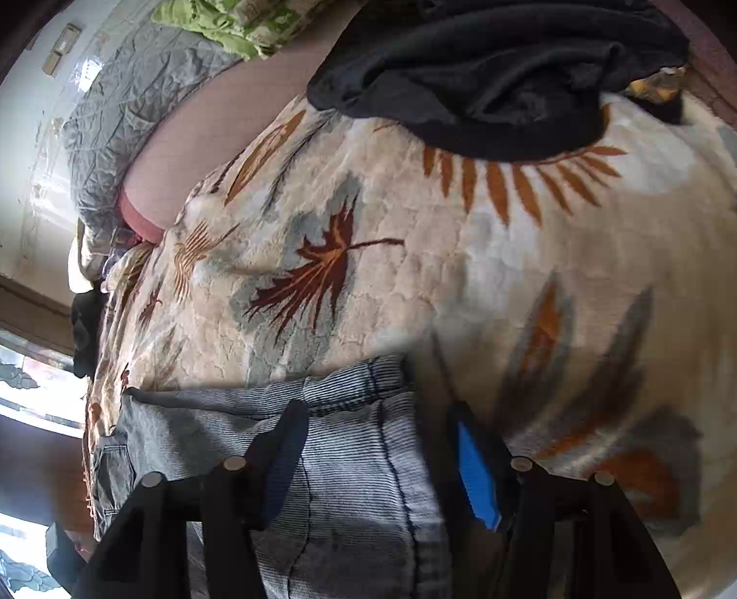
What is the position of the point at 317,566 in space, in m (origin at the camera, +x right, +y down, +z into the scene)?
(-0.025, 0.123, 0.096)

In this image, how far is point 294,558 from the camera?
0.101m

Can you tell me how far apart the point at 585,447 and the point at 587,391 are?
2.2cm

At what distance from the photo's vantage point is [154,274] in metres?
0.467

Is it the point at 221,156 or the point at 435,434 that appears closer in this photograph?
the point at 435,434

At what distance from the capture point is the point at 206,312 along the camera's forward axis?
25.6 cm

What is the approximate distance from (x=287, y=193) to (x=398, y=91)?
14.0 centimetres

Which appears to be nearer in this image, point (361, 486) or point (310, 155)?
point (361, 486)

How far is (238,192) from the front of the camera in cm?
34.9

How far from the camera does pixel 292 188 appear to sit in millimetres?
268

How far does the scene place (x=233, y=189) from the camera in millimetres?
366

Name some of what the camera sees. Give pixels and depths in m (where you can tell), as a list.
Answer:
- black garment (505, 66)
- window (10, 373)
- hem (346, 385): 0.135 m
- blanket (514, 275): 0.127 m

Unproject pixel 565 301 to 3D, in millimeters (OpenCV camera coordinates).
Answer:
(85, -1, 109)

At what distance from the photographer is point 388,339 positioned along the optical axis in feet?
0.490

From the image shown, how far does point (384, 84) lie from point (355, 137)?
0.181 ft

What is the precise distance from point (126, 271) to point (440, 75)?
78.7cm

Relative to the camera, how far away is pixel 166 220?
1.829 ft

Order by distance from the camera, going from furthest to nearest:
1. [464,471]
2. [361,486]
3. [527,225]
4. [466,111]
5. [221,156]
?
[221,156], [466,111], [527,225], [361,486], [464,471]
